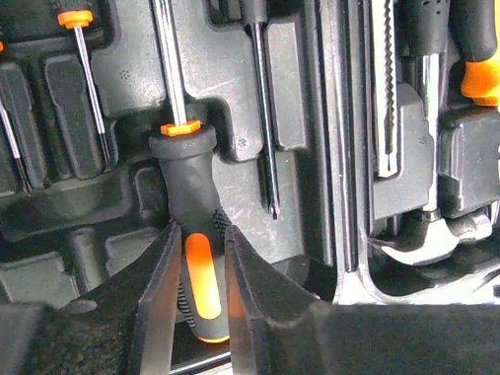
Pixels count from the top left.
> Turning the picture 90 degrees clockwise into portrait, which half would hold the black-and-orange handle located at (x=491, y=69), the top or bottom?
Bottom
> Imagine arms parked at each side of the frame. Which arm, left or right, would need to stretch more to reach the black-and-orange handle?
Left
